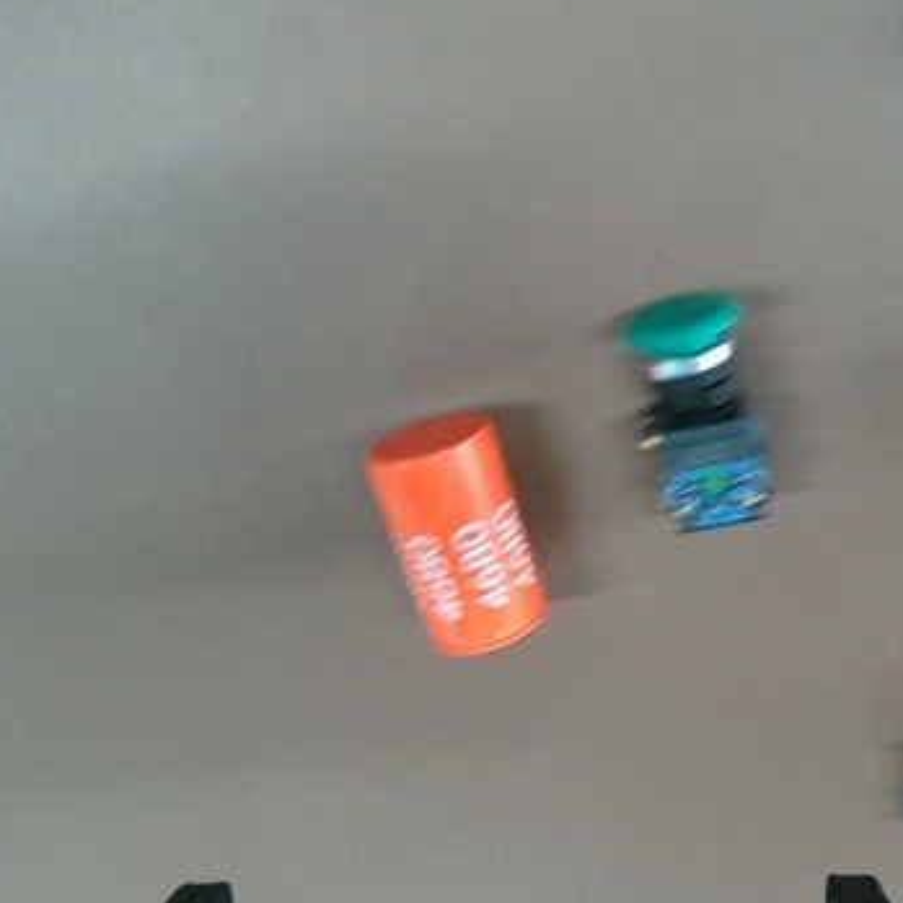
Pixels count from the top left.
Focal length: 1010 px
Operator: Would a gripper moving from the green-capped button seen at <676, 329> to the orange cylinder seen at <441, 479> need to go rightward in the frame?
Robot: No
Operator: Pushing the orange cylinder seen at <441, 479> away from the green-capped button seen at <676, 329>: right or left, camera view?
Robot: Left
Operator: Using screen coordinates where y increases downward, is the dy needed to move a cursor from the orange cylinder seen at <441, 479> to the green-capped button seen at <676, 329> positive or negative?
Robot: Negative
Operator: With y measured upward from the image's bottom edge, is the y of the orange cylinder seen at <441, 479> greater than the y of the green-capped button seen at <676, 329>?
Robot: No
